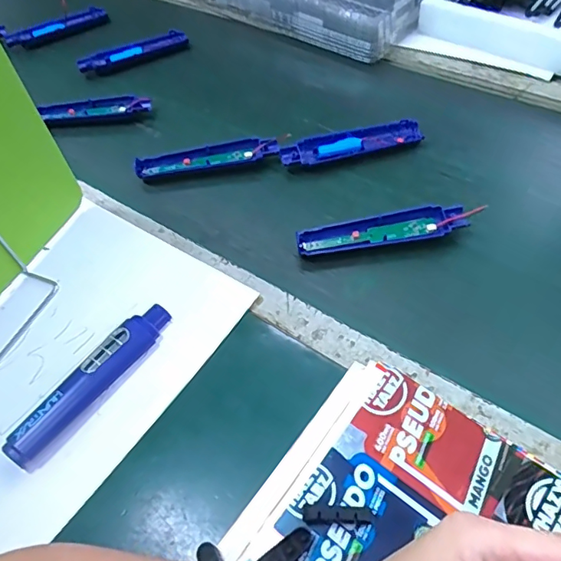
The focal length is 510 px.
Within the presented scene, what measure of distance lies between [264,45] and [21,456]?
0.69m

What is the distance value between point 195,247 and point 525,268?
1.843ft

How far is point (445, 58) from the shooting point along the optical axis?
703mm

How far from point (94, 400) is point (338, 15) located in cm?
61.1

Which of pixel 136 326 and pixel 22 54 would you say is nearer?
pixel 136 326

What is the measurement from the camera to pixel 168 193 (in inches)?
24.45

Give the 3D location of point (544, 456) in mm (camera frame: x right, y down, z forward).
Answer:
(201, 134, 387)

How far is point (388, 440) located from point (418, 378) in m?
0.07

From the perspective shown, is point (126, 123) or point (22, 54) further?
point (22, 54)

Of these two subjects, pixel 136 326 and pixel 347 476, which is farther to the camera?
pixel 136 326

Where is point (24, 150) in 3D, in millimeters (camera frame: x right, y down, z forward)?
(-233, -118, 462)

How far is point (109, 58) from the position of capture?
792 millimetres

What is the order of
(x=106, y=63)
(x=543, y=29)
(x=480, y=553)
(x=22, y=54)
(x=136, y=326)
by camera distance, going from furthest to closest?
(x=22, y=54) → (x=106, y=63) → (x=543, y=29) → (x=136, y=326) → (x=480, y=553)

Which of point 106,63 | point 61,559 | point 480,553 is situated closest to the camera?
point 480,553

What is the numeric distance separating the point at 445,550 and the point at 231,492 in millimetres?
212

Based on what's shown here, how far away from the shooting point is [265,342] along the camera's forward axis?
46.6 centimetres

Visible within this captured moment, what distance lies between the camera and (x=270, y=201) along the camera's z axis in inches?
23.60

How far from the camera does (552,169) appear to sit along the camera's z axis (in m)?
0.76

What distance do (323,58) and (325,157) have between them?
276mm

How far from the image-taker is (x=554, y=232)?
79.2cm

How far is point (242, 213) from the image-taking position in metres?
0.59

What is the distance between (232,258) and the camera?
54.8 centimetres

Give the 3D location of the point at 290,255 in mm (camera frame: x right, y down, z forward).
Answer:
(11, -27, 553)
